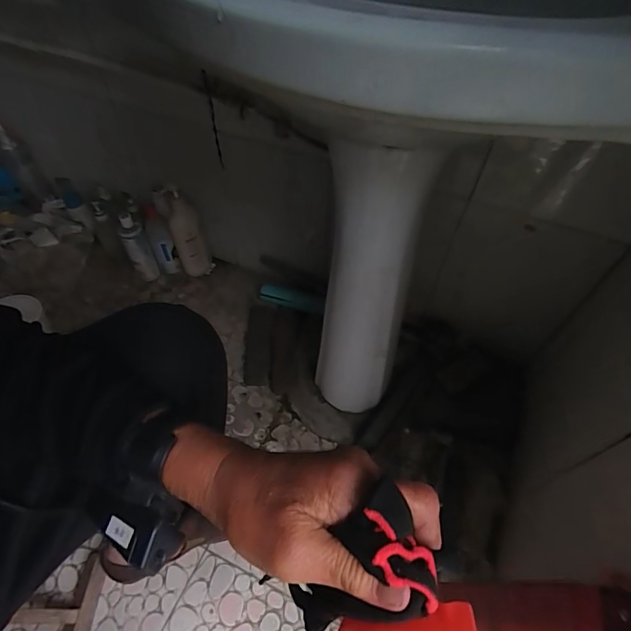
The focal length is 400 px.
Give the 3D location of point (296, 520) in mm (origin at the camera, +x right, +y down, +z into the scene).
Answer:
(-11, 112, 219)

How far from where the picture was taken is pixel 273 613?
651 mm

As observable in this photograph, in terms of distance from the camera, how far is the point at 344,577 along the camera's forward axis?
21.0 cm

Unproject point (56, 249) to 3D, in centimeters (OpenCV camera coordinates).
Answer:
(-67.1, -17.2, 103.9)

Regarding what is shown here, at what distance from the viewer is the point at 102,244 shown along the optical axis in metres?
1.12

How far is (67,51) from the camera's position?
0.79 metres

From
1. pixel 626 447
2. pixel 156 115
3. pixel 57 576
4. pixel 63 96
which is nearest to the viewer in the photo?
pixel 626 447

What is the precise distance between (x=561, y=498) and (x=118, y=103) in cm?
108.9

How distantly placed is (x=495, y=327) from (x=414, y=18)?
769 millimetres

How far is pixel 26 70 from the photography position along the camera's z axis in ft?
2.93

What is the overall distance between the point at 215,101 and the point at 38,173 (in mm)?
793

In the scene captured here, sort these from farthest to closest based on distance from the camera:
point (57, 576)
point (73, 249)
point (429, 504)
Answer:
point (73, 249) → point (57, 576) → point (429, 504)

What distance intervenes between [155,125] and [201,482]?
0.81 m

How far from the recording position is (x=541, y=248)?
742mm

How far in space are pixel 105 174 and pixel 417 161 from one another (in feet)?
3.08

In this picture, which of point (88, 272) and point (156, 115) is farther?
point (88, 272)

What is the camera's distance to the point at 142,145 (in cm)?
89.9

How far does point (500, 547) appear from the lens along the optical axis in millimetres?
696

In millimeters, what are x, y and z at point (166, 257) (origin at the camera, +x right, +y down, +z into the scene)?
(-394, -153, 1058)

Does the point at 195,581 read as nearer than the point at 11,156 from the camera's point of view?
Yes

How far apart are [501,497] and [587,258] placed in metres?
0.46

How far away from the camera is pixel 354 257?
55.0cm

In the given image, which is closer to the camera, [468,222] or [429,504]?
[429,504]
